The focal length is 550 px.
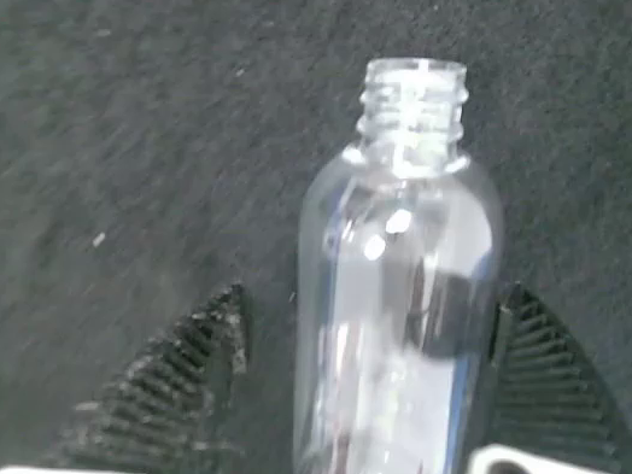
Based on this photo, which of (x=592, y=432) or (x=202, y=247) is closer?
(x=592, y=432)

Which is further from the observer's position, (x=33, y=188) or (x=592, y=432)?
(x=33, y=188)

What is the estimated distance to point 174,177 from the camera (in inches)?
5.07

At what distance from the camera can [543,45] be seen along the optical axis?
0.126 meters

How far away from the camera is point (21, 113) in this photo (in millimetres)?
119

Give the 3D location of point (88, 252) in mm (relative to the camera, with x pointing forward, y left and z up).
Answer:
(134, 56, -4)

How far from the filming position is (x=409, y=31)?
0.398ft

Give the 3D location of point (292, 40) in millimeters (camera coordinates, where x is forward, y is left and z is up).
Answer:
(119, 5, 43)

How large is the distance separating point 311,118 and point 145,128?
0.125 feet

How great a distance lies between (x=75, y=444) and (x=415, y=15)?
0.106 meters

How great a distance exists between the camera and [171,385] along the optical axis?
10.0cm

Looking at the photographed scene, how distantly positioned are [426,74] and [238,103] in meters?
0.042

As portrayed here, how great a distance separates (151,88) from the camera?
120mm

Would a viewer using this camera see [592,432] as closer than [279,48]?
Yes

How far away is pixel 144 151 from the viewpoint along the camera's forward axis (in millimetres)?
125

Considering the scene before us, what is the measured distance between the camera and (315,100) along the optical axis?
0.125 metres

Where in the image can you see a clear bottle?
(398, 310)

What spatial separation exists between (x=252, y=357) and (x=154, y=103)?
0.239 feet
